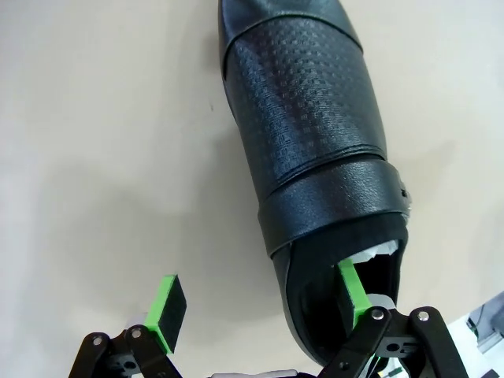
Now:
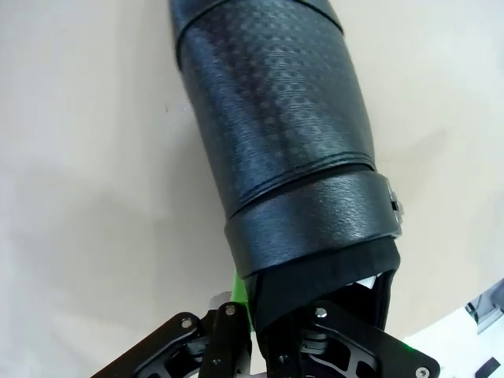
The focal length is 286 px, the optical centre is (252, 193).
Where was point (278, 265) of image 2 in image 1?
[309, 232]
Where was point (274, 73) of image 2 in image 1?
[308, 81]
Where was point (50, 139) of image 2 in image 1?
[93, 129]
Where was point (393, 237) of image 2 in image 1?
[402, 216]
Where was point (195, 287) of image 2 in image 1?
[217, 277]
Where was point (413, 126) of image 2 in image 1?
[419, 137]
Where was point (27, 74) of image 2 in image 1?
[77, 67]
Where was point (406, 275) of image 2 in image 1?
[412, 278]
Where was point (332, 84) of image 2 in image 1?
[353, 92]
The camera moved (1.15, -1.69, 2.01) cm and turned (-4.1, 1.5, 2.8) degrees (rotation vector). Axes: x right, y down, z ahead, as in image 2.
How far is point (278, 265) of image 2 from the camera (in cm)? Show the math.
Match in image 1: (309, 232)
Lens distortion: small
Corrected for the turn = (309, 232) rotated by (4.1, -1.5, -2.8) degrees = (302, 209)
Shift in y = 209 - 265 = -56 px
Pixels from centre = 209 - 193 = 16 px
Depth = (focal length · move down - pixels from centre · move ahead) / shift = (286 · (-1.69) - 16 · 2.01) / (-56) = (-483.34 - 32.16) / (-56) = -515.5 / (-56) = 9.2 cm
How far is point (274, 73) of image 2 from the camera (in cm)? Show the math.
Match in image 1: (308, 81)
Lens distortion: too large to triangulate
Estimated depth ≈ 9.6 cm
